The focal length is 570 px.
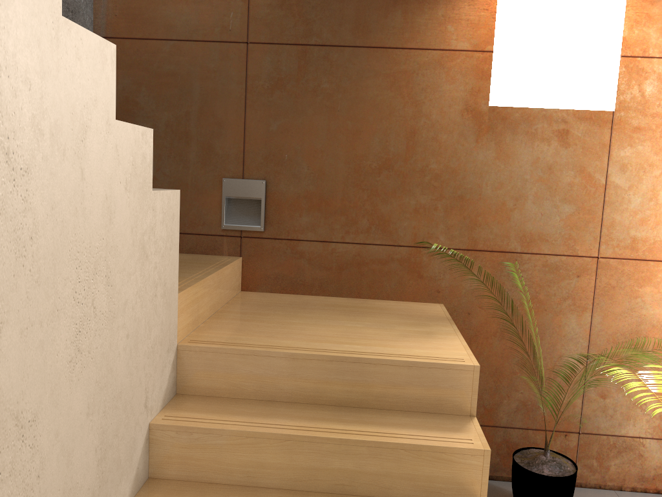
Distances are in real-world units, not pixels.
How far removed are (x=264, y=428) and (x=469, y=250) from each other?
5.03 feet

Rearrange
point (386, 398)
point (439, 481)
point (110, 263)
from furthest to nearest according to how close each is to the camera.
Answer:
point (386, 398) → point (439, 481) → point (110, 263)

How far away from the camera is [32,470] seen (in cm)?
115

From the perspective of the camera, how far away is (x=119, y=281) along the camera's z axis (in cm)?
151

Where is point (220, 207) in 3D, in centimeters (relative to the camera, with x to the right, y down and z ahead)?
(-57, -21, 296)

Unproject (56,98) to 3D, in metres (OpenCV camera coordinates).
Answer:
(-0.56, -0.30, 1.16)

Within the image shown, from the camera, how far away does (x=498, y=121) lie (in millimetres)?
2816

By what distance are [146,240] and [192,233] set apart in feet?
4.33

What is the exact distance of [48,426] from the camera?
3.95 feet

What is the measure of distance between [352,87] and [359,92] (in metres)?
0.04

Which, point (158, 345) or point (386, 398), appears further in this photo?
point (386, 398)

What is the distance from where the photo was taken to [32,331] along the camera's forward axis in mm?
1121

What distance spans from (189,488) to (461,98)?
2.11m

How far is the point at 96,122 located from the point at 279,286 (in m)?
1.75

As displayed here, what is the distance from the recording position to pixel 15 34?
1.02m

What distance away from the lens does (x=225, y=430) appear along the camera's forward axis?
1770mm

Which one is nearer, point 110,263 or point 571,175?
point 110,263

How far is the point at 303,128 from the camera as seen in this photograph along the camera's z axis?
2.89m

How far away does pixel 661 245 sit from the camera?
9.29ft

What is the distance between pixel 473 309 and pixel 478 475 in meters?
1.29

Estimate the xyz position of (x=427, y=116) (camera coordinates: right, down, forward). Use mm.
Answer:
(478, -651, 2836)

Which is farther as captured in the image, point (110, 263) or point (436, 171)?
point (436, 171)

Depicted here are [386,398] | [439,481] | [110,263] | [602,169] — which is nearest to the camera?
[110,263]
